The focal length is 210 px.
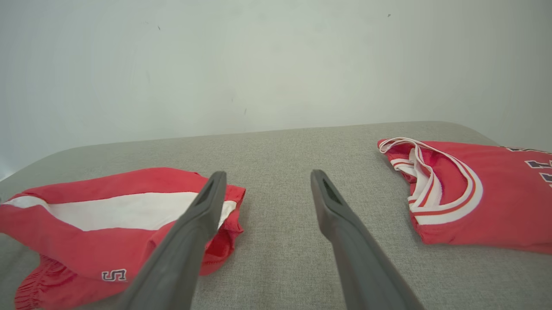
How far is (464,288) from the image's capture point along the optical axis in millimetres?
162

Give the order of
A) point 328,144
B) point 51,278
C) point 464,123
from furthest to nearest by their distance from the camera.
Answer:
1. point 464,123
2. point 328,144
3. point 51,278

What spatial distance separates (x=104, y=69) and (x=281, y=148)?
0.625 meters

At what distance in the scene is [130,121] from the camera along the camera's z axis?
2.240 ft

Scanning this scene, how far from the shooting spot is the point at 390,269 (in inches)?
2.37

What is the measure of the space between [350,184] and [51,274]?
0.324 meters

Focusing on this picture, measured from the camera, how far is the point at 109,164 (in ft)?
1.292

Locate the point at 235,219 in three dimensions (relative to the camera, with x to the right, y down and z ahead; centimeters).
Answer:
(-3.7, 4.4, 18.7)

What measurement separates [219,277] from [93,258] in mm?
105

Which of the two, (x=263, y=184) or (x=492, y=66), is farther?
(x=492, y=66)

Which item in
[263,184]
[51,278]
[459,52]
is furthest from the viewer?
[459,52]

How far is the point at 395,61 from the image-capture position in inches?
21.07

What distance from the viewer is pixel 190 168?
0.341 m

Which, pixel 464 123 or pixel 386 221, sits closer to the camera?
pixel 386 221

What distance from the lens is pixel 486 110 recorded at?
57.7cm

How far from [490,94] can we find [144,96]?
3.285 ft

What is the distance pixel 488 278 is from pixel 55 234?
38.5cm

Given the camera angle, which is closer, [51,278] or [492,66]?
[51,278]

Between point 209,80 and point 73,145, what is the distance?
0.601 metres

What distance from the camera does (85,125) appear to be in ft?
2.299

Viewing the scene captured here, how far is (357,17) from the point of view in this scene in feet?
1.621

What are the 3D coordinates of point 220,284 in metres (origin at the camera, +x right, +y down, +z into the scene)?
(-0.052, 0.104, 0.189)

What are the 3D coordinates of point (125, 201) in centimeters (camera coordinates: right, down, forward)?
(-15.8, 3.3, 21.4)
